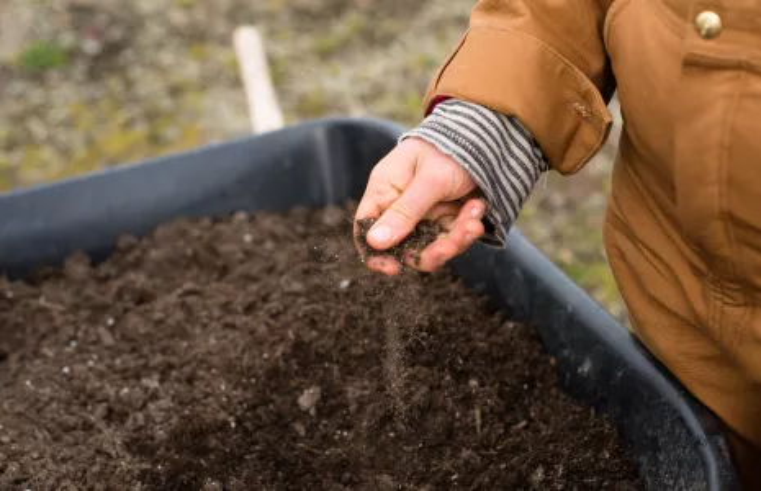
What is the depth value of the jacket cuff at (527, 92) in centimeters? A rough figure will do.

Around 74 cm.

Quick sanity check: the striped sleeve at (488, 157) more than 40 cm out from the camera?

Yes.

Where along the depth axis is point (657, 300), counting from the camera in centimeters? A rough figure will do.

Estimated at 76 cm.

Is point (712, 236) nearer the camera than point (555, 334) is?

Yes.

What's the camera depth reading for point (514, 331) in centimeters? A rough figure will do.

Its depth is about 88 cm.

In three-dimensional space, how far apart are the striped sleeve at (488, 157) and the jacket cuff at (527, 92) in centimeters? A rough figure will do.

About 4 cm.

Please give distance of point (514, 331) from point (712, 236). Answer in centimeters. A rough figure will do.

That's roughly 22 cm.

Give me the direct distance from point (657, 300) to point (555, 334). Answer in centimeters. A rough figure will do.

That's roughly 10 cm.

